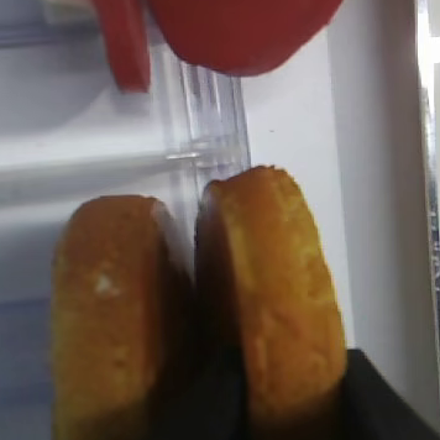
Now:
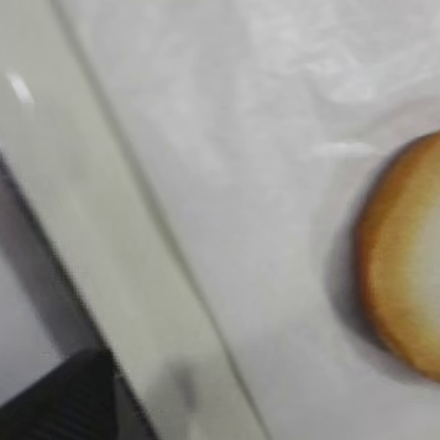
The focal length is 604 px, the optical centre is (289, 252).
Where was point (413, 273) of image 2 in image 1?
out of view
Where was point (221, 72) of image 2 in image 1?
out of view
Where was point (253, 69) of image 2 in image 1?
out of view
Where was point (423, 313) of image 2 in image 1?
out of view
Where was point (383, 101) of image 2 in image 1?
out of view
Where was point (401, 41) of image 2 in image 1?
out of view
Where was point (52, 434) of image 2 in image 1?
on the gripper
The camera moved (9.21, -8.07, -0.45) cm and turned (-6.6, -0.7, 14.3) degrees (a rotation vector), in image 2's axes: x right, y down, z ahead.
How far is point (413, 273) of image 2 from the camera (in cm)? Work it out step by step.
In image 1: out of view, so can't triangulate
Depth by eye ≈ 20.2 cm
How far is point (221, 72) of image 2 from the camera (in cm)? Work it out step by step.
In image 1: out of view, so can't triangulate
Depth by eye ≈ 19.1 cm
